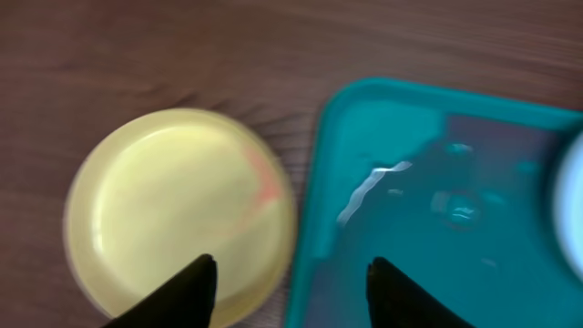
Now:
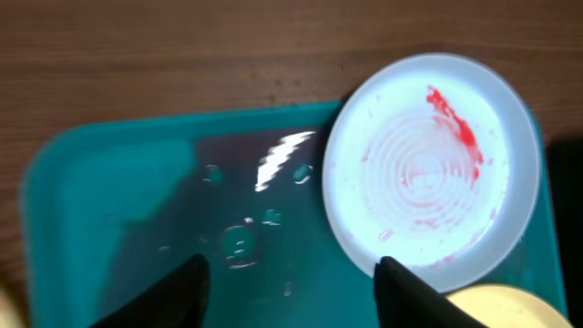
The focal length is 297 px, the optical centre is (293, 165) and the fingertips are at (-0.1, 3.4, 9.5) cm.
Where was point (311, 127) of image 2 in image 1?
[548, 131]
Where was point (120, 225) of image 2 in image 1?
[370, 163]
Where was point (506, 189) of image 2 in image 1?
out of view
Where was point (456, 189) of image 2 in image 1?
out of view
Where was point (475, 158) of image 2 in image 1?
out of view
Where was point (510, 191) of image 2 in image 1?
out of view
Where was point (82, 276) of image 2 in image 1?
[336, 194]
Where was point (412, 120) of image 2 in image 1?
out of view
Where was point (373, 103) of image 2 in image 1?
out of view
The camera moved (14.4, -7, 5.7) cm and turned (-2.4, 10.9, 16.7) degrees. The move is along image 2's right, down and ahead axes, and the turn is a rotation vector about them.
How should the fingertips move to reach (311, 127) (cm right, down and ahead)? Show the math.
In image 1: (548, 131)
Lens distortion: small
Without the rotation = (548, 131) rotated by (2.4, -10.9, -16.7) degrees = (446, 67)
Shift in x = 446 - 311 = 135 px
Pixels from centre = 446 - 293 = 153 px
Depth = (focal length · move right - pixels from centre · move ahead) / shift = (297 · 14.4 - 153 · 5.7) / 135 = (4276.8 - 872.1) / 135 = 3404.7 / 135 = 25.2 cm
Right of the camera = (x - centre x) · depth / focal length = (311 - 293) · 25.2 / 297 = 1.5 cm
Down from the camera = (y - centre y) · depth / focal length = (127 - 165) · 25.2 / 297 = -3.2 cm
Offset = (right, down, depth) - fingertips = (1.5, -3.2, 25.2) - (-0.1, 3.4, 9.5) = (1.6, -6.6, 15.7) cm
Between the fingers? no
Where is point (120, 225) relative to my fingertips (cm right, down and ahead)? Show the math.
In image 1: (370, 163)
Lens distortion: small
Without the rotation = (370, 163) rotated by (2.4, -10.9, -16.7) degrees = (307, 138)
Shift in x = 307 - 120 = 187 px
Pixels from centre = 307 - 293 = 14 px
Depth = (focal length · move right - pixels from centre · move ahead) / shift = (297 · 14.4 - 14 · 5.7) / 187 = (4276.8 - 79.8) / 187 = 4197 / 187 = 22.4 cm
Right of the camera = (x - centre x) · depth / focal length = (120 - 293) · 22.4 / 297 = -13.0 cm
Down from the camera = (y - centre y) · depth / focal length = (225 - 165) · 22.4 / 297 = 4.5 cm
Offset = (right, down, depth) - fingertips = (-13.0, 4.5, 22.4) - (-0.1, 3.4, 9.5) = (-12.9, 1.1, 12.9) cm
Between the fingers? no
